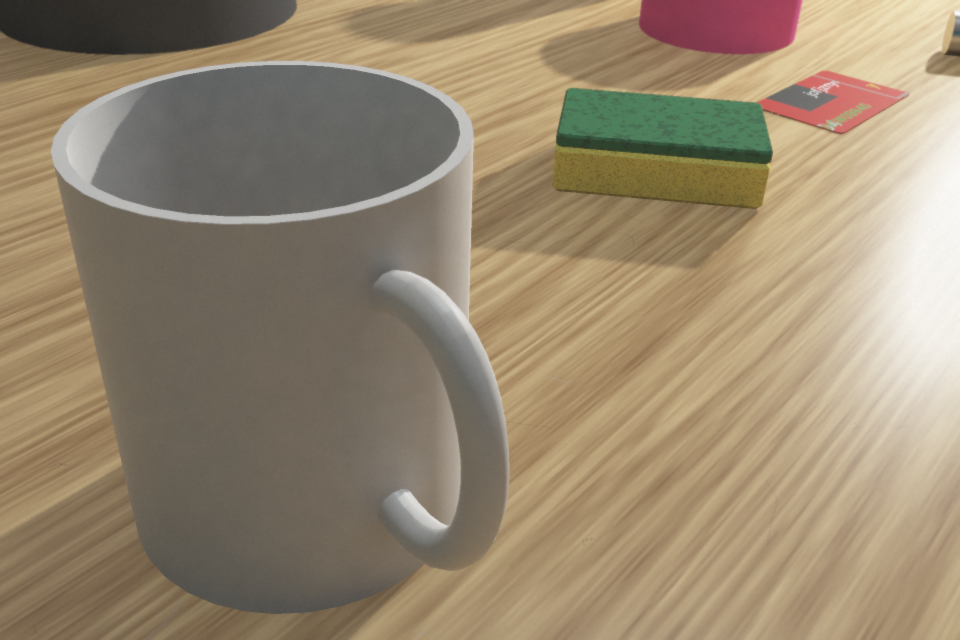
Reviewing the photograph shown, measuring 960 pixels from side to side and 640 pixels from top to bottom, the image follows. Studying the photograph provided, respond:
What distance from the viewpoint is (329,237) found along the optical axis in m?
0.19

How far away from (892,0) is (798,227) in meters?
0.40

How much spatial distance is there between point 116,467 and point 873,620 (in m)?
0.21

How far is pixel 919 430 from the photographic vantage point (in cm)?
30.8

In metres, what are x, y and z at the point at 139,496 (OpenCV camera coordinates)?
(-0.083, 0.043, 0.240)

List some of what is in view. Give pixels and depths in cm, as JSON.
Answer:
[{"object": "card", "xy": [832, 101], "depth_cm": 54.7}, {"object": "mug", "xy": [288, 327], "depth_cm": 19.6}]

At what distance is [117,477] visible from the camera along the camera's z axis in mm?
281

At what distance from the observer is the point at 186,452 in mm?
217

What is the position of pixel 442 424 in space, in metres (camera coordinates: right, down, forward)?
(-0.009, 0.025, 0.239)

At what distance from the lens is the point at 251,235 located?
0.604 feet

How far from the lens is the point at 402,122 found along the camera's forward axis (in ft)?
0.83

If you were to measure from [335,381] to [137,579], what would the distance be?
88 mm

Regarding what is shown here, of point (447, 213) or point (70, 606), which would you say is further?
point (70, 606)

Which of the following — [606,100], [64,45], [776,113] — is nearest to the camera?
[606,100]

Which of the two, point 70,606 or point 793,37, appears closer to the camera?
point 70,606

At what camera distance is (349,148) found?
0.27 meters

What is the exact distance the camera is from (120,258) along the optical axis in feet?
0.64

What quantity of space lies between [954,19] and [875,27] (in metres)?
0.07
